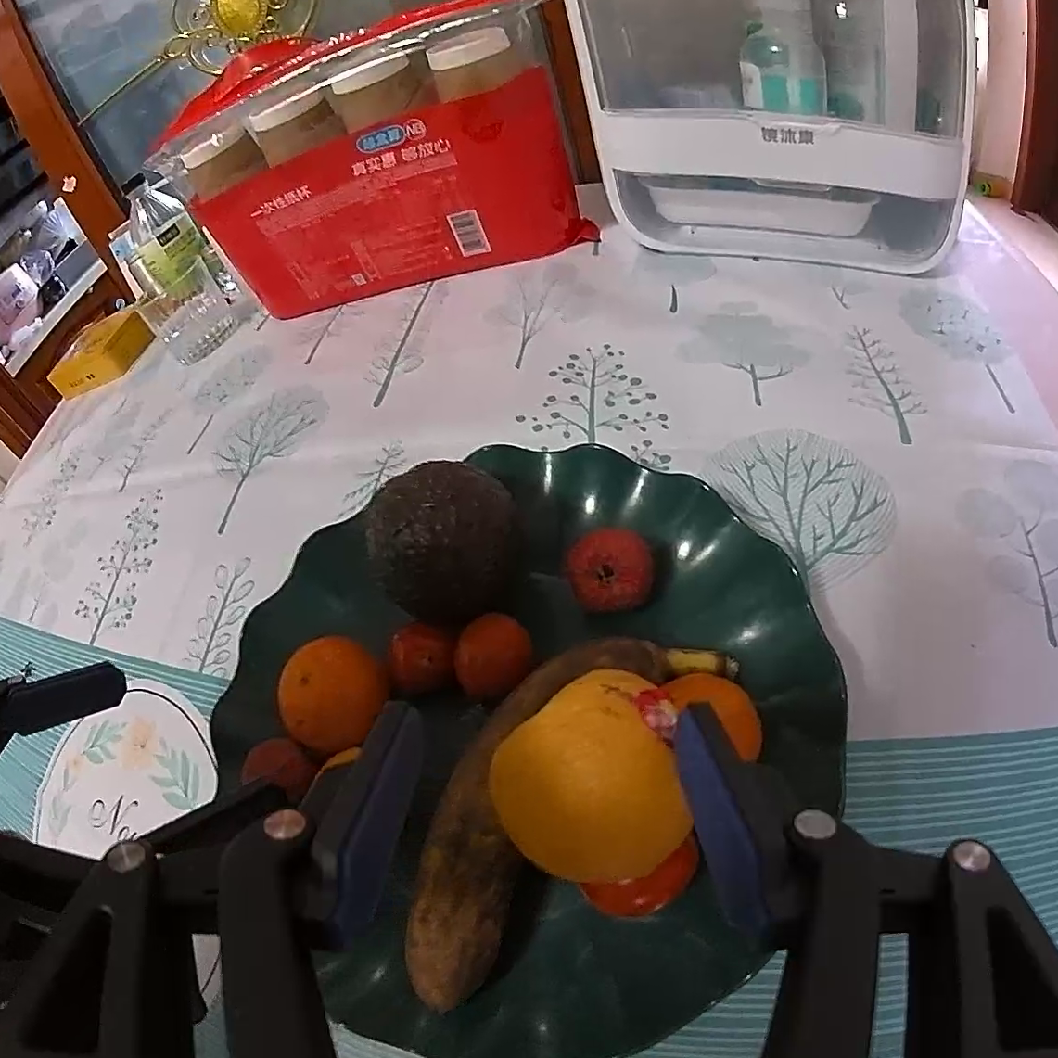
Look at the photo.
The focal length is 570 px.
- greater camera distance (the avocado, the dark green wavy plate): the avocado
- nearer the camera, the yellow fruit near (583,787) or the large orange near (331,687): the yellow fruit
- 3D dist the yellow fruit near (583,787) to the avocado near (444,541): 103 millimeters
